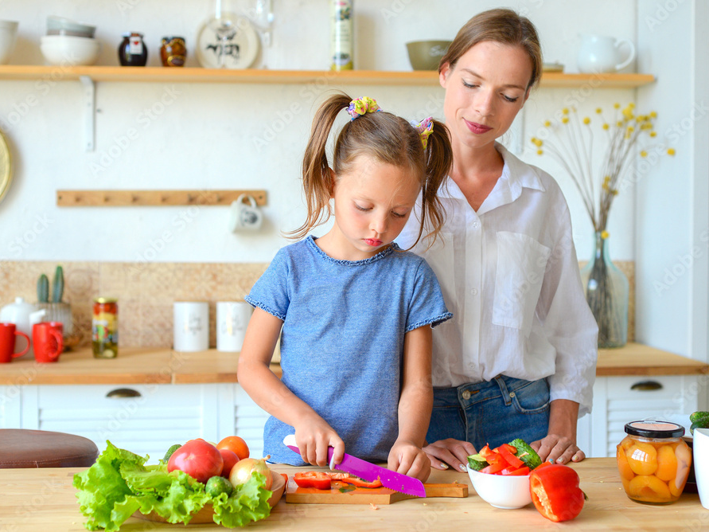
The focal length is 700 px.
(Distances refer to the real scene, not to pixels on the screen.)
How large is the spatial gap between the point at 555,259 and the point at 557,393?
25 cm

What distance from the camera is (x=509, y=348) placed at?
1.25 m

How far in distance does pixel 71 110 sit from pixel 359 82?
3.37ft

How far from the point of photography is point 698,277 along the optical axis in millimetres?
2291

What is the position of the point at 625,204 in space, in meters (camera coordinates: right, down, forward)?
(1.02, -0.23, 2.67)

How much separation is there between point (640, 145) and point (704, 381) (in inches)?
34.7

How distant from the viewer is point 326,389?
1118 mm

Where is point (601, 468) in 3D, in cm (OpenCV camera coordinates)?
(38, 31, 108)

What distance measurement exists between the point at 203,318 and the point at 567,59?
1.64m

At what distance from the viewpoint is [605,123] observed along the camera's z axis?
2617mm

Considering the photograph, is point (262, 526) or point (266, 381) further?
point (266, 381)

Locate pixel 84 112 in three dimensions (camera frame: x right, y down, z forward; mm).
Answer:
(-954, -542, 2477)

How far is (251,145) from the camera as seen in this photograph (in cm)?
256

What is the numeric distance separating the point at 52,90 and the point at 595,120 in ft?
6.50

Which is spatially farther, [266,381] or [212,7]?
[212,7]

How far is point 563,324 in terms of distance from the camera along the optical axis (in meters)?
1.36

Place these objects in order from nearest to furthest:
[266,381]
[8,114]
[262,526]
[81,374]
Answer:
[262,526] < [266,381] < [81,374] < [8,114]

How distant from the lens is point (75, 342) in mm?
2449

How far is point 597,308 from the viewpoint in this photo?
2442 millimetres

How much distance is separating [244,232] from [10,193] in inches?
32.6

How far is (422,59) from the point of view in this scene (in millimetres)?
2429

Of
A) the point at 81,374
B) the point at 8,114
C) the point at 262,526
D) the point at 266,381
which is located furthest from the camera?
the point at 8,114
